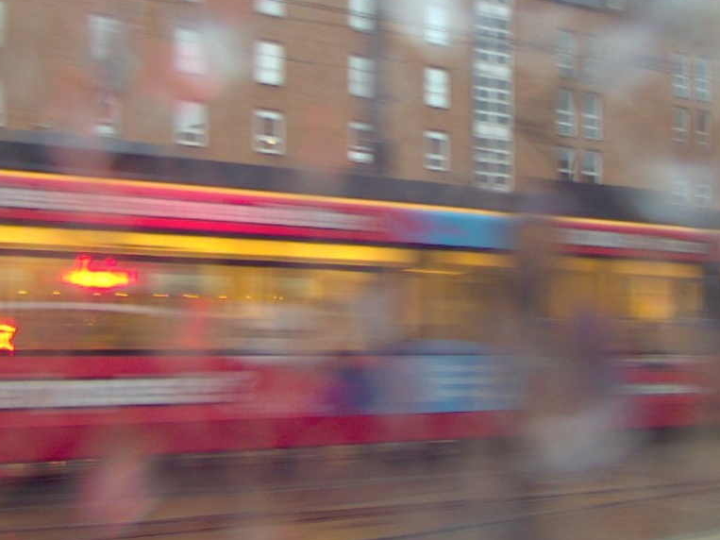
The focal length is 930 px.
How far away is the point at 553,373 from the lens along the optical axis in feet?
39.2

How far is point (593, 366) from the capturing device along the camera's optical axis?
12303 millimetres

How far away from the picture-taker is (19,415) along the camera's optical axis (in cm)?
875

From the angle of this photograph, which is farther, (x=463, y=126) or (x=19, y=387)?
(x=463, y=126)

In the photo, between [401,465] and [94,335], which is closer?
[94,335]

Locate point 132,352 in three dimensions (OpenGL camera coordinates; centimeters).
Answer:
(-231, -81, -931)

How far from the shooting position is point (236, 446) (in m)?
9.89

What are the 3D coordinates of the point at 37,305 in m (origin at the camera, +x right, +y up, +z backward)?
(-3.14, -0.33, -8.95)

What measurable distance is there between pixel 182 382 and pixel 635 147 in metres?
42.6

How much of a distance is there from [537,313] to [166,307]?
4.96m

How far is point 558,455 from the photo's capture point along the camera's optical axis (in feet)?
39.8

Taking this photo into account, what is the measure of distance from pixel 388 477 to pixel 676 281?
17.5 feet

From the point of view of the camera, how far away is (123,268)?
30.8ft

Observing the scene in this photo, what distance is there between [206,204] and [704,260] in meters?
7.60

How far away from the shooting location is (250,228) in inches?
397

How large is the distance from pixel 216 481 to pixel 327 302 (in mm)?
2267

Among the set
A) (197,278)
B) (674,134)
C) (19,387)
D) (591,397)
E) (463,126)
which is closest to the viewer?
(19,387)

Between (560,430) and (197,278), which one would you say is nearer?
(197,278)

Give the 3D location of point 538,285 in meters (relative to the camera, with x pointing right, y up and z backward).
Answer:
(2.29, -0.20, -12.05)

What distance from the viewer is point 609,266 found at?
1254 centimetres

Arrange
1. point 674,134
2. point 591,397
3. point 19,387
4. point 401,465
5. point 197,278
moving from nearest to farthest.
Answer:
point 19,387 < point 197,278 < point 401,465 < point 591,397 < point 674,134

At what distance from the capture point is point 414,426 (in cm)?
1091

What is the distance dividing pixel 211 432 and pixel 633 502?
237 inches
